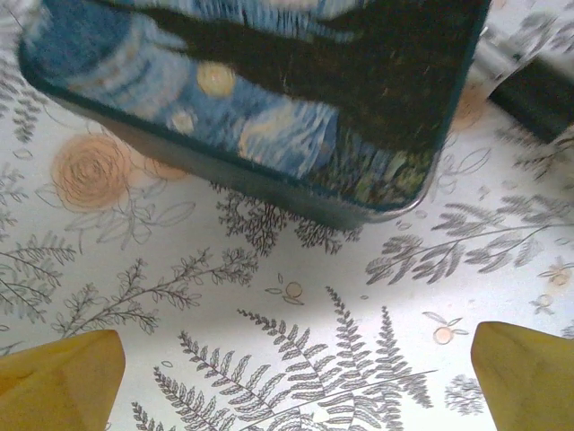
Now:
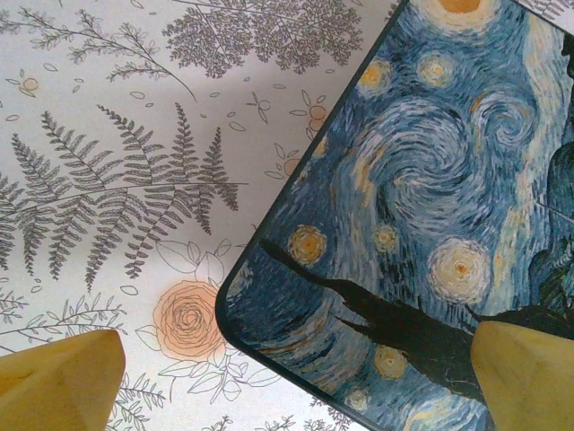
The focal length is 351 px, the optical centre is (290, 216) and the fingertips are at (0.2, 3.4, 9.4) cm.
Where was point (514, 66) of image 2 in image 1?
out of view
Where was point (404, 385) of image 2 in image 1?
[236, 100]
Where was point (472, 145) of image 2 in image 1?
out of view
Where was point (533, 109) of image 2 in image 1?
out of view
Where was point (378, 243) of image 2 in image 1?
out of view
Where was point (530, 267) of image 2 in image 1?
out of view
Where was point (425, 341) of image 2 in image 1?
[255, 52]
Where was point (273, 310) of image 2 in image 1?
[77, 45]
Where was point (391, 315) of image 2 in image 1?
[212, 33]
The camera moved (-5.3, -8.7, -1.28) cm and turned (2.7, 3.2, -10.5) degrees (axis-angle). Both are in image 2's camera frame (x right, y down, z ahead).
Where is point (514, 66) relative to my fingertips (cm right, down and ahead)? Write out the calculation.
Same point in image 1: out of view, so can't triangulate
Estimated depth ~ 13.7 cm
Right of the camera ~ 8.9 cm
Down from the camera ~ -5.9 cm
From the fingertips = (right, down, depth) - fingertips = (8.9, -5.9, 13.7) - (0.2, 3.4, 9.4) = (8.7, -9.3, 4.3) cm
If I closed now, would that point be between the fingertips? no
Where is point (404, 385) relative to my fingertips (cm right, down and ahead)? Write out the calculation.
Same point in image 1: (236, 100)
Lens distortion: small
Without the rotation = (236, 100) rotated by (-2.7, -3.2, 10.5) degrees = (237, 108)
Parallax in y = 108 - 385 = -277 px
Pixels from centre = 108 - 216 = -108 px
Depth = (focal length * move down - pixels from centre * move ahead) / parallax = (351 * (-8.7) - (-108) * (-1.28)) / (-277) = (-3053.7 - 138.24) / (-277) = -3191.94 / (-277) = 11.5 cm
Right of the camera = (x - centre x) * depth / focal length = (404 - 290) * 11.5 / 351 = 3.7 cm
Down from the camera = (y - centre y) * depth / focal length = (385 - 216) * 11.5 / 351 = 5.5 cm
From the fingertips = (right, down, depth) - fingertips = (3.7, 5.5, 11.5) - (0.2, 3.4, 9.4) = (3.5, 2.1, 2.1) cm
If I closed now, would that point be between the fingertips? no
